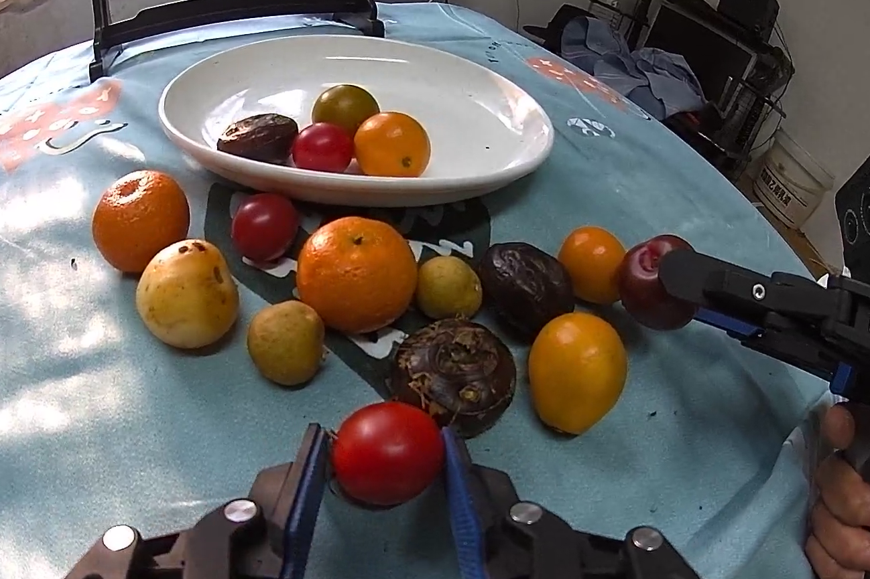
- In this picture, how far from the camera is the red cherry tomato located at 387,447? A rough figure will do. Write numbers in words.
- Four inches
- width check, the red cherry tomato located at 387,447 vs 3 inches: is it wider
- No
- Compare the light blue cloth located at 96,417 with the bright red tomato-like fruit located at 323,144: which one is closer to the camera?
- The light blue cloth
